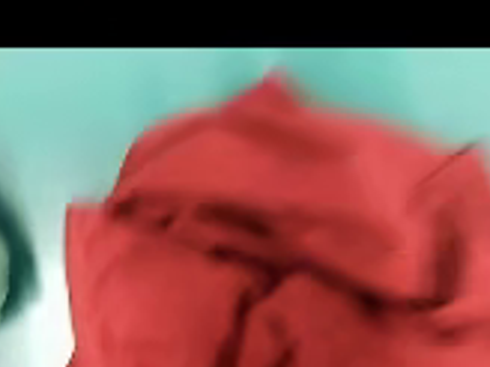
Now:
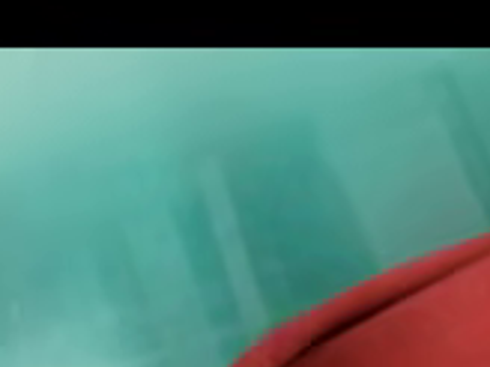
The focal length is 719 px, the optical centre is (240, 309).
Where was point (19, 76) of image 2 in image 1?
out of view
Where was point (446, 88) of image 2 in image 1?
out of view
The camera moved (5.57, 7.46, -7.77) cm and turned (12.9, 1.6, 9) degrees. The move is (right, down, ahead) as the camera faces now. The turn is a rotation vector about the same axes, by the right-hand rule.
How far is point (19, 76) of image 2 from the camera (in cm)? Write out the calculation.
In image 1: out of view, so can't triangulate
Estimated depth ≈ 53.0 cm
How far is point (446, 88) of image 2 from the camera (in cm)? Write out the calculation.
In image 1: out of view, so can't triangulate
Estimated depth ≈ 50.8 cm
